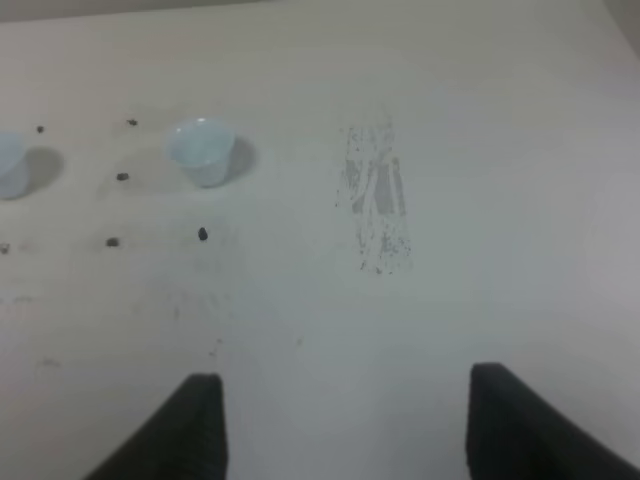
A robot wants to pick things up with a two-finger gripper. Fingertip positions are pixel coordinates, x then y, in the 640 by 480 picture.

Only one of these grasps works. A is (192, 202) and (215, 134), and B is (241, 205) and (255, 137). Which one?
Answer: A

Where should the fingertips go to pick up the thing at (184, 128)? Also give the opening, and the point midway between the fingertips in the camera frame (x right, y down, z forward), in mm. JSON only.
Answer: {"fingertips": [[159, 178], [252, 154]], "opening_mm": 77, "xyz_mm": [-91, -63, 494]}

